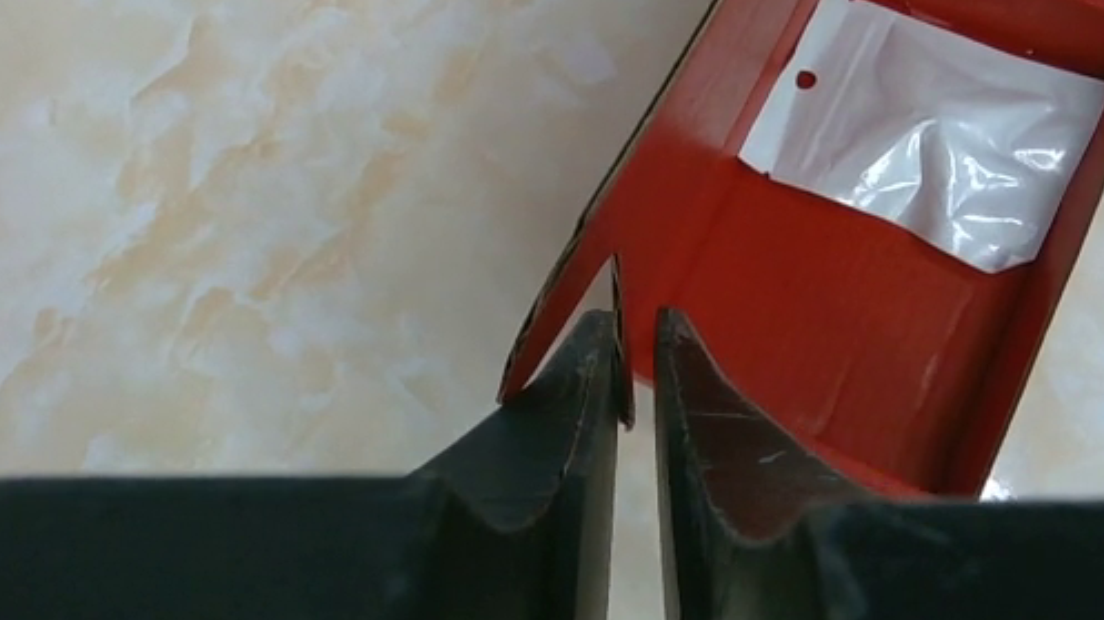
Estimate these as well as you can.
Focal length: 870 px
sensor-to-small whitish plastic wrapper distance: 22 cm
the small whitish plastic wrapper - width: 8 cm
